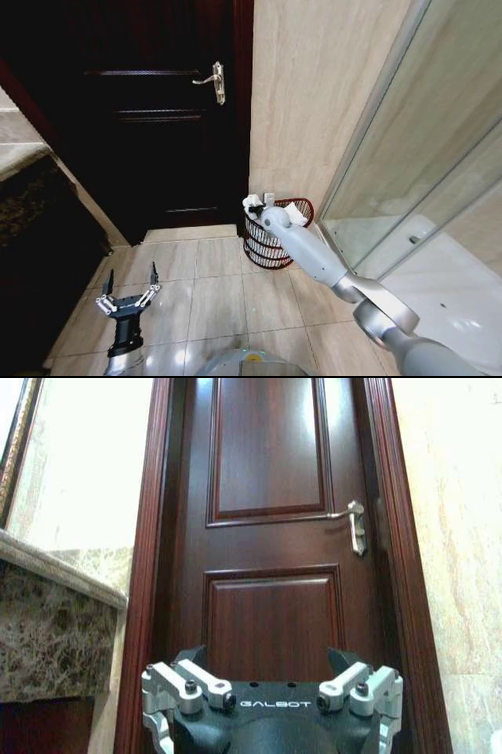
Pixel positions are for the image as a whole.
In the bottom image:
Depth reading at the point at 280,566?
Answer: 870 mm
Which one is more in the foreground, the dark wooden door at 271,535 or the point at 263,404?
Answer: the dark wooden door at 271,535
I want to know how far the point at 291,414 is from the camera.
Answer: 1019 mm
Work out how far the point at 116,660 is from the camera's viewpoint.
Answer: 740 mm
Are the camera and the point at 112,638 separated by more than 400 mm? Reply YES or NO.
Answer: YES
